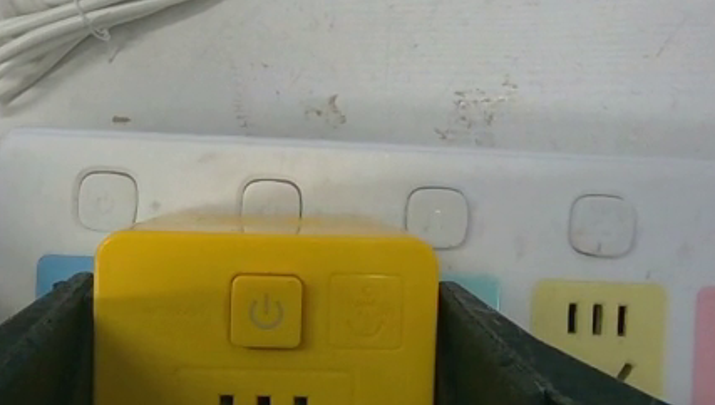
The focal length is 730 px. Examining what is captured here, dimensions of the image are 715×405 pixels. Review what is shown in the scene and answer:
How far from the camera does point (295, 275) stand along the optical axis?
0.400ft

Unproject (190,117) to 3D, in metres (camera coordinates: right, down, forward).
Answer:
(-0.087, -0.044, 0.371)

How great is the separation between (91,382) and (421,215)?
3.57 inches

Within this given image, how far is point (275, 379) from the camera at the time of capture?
123mm

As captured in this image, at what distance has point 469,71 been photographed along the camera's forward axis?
32.1 cm

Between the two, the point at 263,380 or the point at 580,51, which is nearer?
the point at 263,380

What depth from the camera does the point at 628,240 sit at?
0.188m

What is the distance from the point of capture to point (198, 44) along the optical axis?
379 millimetres

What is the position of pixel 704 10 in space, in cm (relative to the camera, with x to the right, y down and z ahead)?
(13.1, -7.3, 29.1)

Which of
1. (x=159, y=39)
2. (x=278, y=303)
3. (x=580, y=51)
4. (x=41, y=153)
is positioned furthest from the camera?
(x=159, y=39)

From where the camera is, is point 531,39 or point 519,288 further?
point 531,39

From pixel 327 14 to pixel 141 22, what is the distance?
115 mm

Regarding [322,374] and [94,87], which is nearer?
[322,374]

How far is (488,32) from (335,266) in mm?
223

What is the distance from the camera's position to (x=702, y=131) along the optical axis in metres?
0.282

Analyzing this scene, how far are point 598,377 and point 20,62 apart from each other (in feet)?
1.270

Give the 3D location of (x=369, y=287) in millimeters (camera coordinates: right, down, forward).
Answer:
(2, 14, 124)

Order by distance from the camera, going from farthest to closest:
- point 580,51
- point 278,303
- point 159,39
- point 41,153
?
1. point 159,39
2. point 580,51
3. point 41,153
4. point 278,303

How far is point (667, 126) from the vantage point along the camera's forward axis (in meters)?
0.287

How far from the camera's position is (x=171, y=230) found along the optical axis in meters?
0.122

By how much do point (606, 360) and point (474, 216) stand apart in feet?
0.159

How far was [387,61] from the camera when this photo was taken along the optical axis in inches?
13.22

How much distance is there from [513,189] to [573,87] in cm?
13.2
